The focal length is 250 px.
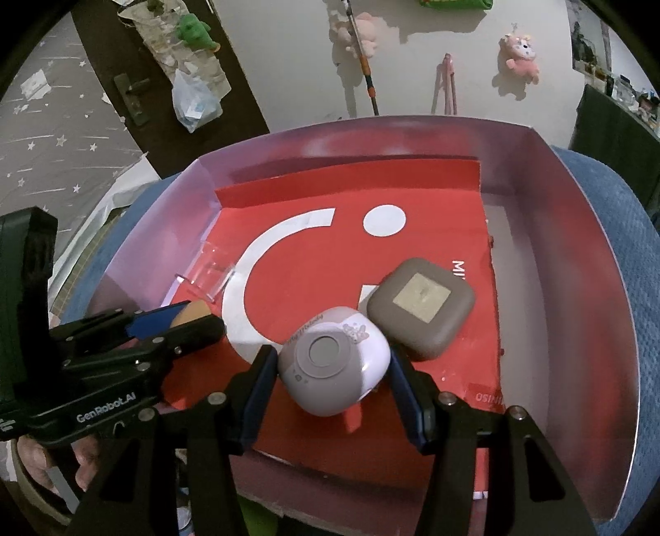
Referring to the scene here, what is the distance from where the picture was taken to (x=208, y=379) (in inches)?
5.81

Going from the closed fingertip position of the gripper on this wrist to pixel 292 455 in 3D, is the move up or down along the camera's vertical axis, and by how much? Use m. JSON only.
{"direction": "down", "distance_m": 0.052}

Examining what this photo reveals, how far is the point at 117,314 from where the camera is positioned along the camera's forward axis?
14.5 cm

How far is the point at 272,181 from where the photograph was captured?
215 mm

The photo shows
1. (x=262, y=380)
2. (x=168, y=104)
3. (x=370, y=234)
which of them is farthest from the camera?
(x=168, y=104)

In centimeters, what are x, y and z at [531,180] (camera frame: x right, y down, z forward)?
(14.2, -7.5, 12.5)

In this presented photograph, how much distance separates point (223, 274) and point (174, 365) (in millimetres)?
86

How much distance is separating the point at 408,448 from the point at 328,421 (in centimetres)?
4.3

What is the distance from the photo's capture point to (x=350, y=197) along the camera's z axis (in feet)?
0.670

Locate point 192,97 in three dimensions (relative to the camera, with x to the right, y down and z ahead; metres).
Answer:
(-0.545, -0.741, 0.672)

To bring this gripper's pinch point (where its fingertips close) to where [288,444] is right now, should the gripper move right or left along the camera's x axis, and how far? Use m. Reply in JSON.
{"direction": "left", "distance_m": 0.024}

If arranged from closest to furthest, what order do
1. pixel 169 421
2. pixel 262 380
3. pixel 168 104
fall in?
1. pixel 169 421
2. pixel 262 380
3. pixel 168 104

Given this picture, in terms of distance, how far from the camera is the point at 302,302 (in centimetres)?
16.4

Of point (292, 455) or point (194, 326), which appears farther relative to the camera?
point (194, 326)

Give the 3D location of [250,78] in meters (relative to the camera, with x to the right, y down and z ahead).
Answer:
(-0.456, -1.175, 1.016)

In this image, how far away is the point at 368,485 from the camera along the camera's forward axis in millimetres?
92

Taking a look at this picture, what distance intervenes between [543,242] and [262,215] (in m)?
0.232

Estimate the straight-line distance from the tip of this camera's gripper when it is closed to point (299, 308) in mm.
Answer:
45

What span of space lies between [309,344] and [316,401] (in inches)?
0.99

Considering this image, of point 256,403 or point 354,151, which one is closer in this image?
point 256,403

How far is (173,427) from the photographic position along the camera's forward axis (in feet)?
0.206

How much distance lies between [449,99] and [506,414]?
1.330 meters

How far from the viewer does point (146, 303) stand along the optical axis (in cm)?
19.0

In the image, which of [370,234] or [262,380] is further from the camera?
[370,234]

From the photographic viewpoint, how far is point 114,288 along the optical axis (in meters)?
0.159

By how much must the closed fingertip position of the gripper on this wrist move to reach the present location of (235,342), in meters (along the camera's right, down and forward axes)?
(-0.065, 0.001, 0.030)

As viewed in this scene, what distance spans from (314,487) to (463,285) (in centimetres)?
12.7
